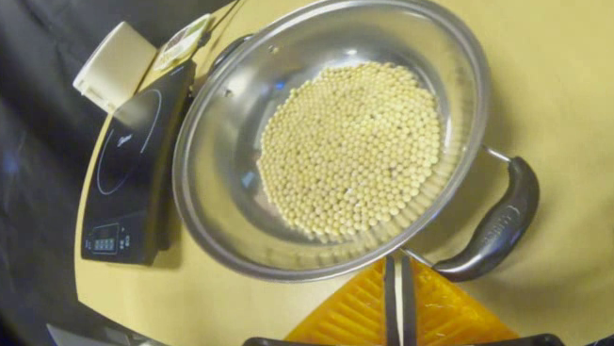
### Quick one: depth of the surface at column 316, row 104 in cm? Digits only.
29.9

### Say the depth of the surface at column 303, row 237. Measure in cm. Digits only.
25.1

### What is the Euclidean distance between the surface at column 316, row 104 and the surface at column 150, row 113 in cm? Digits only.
29.8

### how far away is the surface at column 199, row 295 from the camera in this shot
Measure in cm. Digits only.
30.8

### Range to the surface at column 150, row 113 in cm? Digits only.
43.0

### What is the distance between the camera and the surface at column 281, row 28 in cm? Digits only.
28.8

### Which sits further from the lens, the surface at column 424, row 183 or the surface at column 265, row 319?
surface at column 265, row 319

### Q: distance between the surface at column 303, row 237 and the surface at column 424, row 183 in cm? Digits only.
11.1

